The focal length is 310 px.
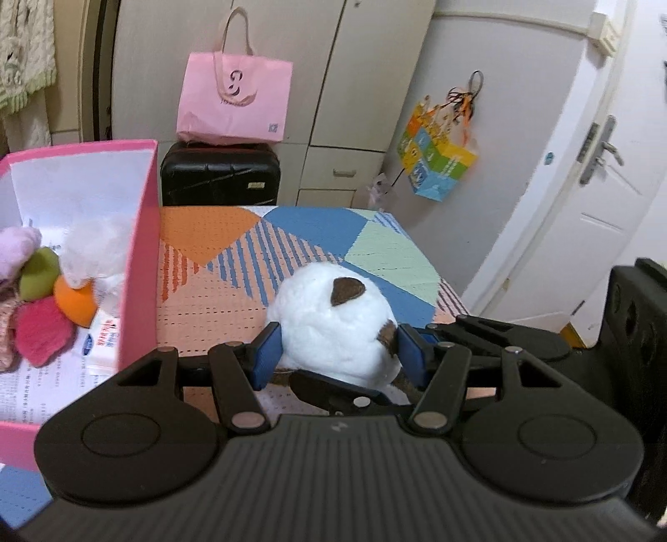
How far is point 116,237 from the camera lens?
0.18 metres

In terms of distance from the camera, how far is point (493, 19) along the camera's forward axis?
2.156 ft

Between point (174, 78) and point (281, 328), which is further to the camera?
point (174, 78)

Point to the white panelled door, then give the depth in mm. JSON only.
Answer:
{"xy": [600, 217], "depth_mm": 769}

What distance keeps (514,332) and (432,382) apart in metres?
0.13

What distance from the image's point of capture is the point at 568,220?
73.3 cm

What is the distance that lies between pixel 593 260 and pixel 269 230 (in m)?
1.26

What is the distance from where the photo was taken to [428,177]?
84.6 centimetres

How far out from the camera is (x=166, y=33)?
2.043 feet

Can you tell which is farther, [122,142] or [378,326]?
[122,142]

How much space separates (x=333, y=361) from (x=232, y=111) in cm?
82.6

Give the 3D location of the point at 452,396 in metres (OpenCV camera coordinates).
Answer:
(0.029, 0.034, 0.068)

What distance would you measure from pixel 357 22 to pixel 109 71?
81.9 cm

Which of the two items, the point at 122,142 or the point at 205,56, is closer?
the point at 122,142

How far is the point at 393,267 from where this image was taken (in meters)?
0.39

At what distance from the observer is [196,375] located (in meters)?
0.09

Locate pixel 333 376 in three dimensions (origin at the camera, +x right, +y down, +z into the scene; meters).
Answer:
(-0.002, 0.058, 0.145)

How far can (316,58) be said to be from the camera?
2.841 feet
